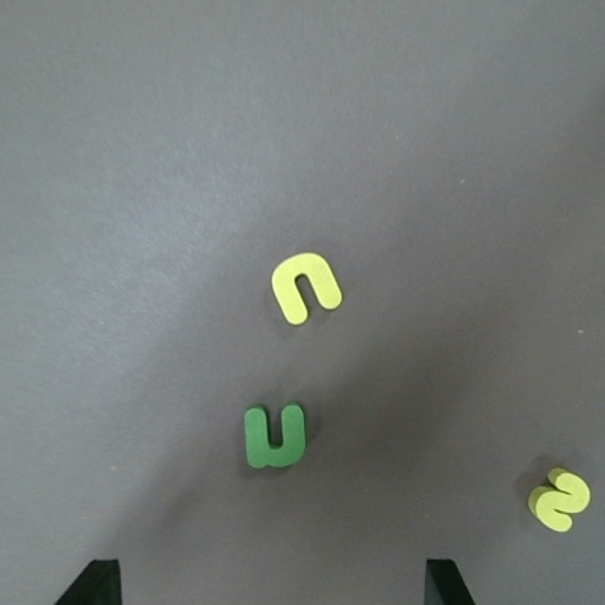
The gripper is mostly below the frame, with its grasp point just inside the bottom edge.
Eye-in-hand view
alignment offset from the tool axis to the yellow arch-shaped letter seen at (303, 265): Right 1 cm; up 9 cm
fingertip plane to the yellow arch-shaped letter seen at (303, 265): 7 cm
